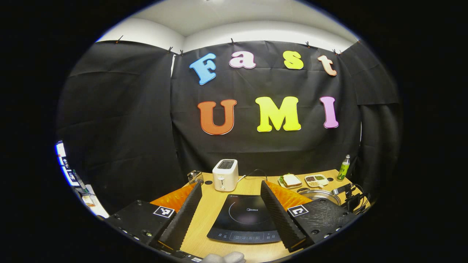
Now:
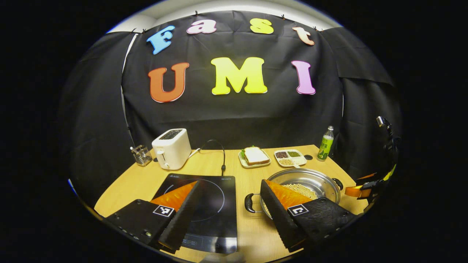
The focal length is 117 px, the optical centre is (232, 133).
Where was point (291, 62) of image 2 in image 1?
[320, 98]
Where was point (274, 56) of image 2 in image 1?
[306, 94]
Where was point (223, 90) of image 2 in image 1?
[266, 128]
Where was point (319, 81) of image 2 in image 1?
[342, 113]
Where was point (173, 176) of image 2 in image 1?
[233, 196]
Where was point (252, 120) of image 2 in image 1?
[289, 152]
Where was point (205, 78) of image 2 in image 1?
[251, 116]
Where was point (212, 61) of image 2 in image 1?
[256, 100]
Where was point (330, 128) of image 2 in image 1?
[347, 156]
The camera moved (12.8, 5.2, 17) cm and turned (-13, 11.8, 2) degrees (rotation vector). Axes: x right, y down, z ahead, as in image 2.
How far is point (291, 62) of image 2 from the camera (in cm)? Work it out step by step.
Match in image 1: (320, 98)
Lens distortion: too large to triangulate
Depth: about 57.7 cm
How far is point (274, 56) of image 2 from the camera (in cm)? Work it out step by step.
Match in image 1: (306, 94)
Lens distortion: too large to triangulate
Depth: about 57.9 cm
